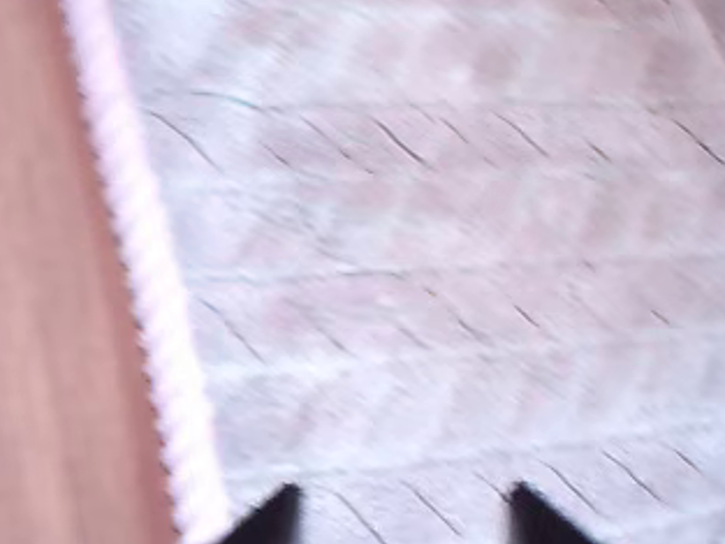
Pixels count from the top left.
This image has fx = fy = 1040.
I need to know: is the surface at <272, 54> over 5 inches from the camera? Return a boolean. true
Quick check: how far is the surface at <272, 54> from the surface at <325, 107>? 17 millimeters or so.
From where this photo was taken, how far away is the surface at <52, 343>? Maybe 202 millimeters.
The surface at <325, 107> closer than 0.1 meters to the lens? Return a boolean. false
